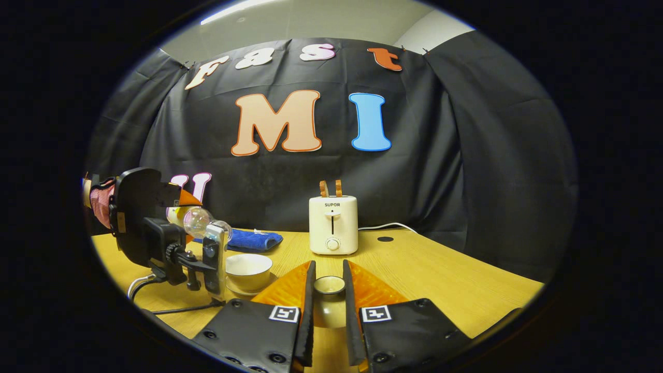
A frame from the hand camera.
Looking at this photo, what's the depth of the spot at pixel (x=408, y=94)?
71.2 cm
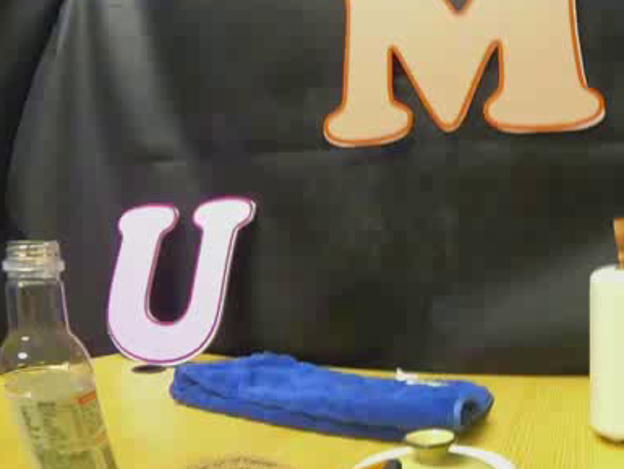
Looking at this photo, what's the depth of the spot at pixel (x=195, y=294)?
86.8 cm
